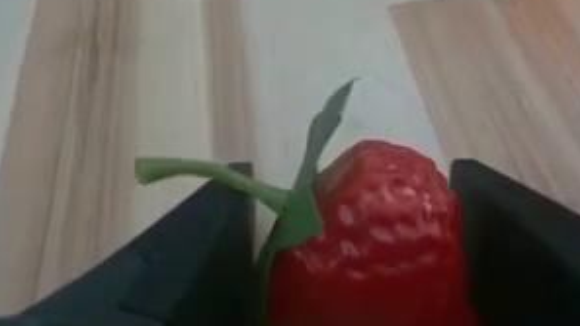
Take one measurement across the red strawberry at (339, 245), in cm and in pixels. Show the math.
True span ≈ 3.1 cm
Opposite edges: (268, 302), (436, 169)
Span in pixels = √((436 - 268)² + (302 - 169)²) = 214 px
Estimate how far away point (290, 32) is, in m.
0.143
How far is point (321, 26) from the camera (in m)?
0.143
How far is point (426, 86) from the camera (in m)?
0.128
